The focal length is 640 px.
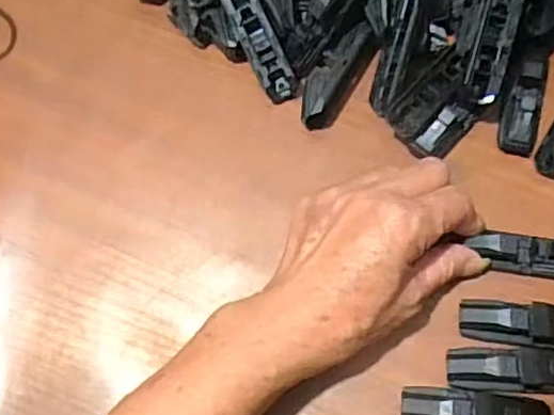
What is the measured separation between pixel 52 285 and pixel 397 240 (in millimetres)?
200

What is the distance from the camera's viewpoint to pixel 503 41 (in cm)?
35.9

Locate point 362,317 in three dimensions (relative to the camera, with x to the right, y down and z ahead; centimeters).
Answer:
(4.0, 5.2, 30.2)

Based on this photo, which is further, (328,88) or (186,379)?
(328,88)

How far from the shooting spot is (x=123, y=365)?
353 millimetres

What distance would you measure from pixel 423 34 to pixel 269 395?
8.69 inches

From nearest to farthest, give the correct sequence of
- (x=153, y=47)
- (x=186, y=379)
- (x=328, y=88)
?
(x=186, y=379)
(x=328, y=88)
(x=153, y=47)

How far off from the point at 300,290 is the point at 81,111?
0.194m

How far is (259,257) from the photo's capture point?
1.218 feet

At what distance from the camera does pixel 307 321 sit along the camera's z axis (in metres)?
0.301

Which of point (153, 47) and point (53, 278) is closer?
point (53, 278)

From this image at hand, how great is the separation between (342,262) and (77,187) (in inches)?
7.01

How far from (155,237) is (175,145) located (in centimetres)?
5.9

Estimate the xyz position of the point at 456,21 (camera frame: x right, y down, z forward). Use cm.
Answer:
(10.8, -11.2, 38.2)

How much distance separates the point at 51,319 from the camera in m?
0.366

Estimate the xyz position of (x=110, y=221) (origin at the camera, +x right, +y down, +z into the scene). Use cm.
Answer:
(-9.8, 0.8, 38.2)

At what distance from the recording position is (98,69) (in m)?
0.415

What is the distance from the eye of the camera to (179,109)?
0.402 m

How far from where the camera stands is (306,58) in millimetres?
386

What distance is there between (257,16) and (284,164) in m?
0.091

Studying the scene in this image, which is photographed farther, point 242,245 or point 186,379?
point 242,245

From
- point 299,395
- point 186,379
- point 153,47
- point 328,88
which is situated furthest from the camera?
point 153,47

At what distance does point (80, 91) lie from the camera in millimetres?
411
